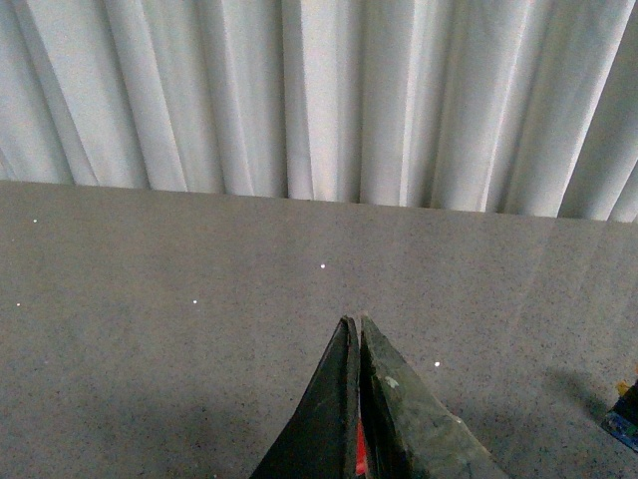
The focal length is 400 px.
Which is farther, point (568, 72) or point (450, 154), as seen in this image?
point (450, 154)

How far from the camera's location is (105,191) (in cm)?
81.3

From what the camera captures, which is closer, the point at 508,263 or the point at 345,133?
the point at 508,263

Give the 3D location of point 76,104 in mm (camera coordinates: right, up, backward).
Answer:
(-427, 248, -695)

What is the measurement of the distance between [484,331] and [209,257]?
37.9 cm

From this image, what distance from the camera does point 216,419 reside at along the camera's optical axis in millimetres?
351

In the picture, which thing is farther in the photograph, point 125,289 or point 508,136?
point 508,136

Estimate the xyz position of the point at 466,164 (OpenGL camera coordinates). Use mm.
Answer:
(244, 134, -656)

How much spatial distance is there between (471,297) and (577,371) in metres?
0.137

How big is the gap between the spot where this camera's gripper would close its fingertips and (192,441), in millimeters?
297

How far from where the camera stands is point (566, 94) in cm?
56.5

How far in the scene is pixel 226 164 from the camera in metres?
0.735

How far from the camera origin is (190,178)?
77.5 centimetres

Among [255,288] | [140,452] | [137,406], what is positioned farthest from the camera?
[255,288]

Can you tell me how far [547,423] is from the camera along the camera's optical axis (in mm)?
342

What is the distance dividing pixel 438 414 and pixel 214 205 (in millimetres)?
718

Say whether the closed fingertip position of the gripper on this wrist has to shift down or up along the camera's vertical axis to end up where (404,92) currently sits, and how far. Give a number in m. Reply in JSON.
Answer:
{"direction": "up", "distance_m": 0.254}

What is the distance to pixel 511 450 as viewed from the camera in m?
0.322

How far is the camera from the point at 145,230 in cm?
66.0

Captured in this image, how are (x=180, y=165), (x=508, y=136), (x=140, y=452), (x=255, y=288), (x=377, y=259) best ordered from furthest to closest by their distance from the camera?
(x=180, y=165) → (x=508, y=136) → (x=377, y=259) → (x=255, y=288) → (x=140, y=452)

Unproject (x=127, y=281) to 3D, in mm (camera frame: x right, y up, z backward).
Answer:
(-258, -49, -534)

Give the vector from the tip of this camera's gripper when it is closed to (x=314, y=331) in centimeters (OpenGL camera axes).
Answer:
(-1.3, -7.5, -34.2)

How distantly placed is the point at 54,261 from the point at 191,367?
328mm

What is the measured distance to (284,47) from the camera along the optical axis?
1.935 ft

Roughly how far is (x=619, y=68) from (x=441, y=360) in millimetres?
493

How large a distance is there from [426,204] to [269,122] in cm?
32.3

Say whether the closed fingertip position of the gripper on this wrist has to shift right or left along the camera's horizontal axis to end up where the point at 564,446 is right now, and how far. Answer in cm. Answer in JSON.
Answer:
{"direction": "right", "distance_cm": 19.4}
